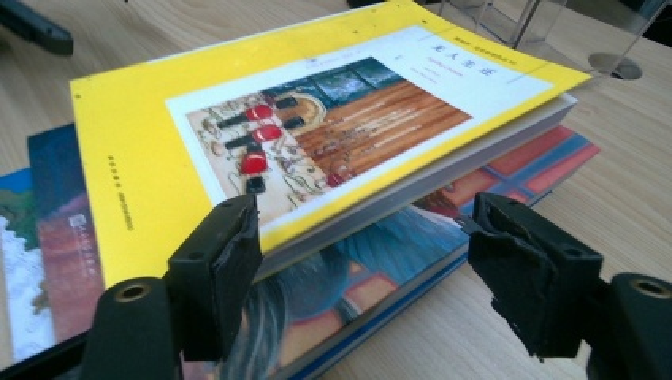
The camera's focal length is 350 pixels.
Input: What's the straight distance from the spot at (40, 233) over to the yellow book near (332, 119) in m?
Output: ~0.132 m
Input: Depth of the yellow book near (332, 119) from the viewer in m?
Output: ~0.165 m
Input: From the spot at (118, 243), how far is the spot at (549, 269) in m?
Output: ~0.131 m
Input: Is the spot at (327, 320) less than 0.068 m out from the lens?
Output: no
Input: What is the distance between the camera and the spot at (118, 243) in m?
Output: ~0.122 m
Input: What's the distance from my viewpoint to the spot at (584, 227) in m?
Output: ~0.213 m
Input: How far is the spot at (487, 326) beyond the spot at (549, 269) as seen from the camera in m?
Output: ~0.107 m
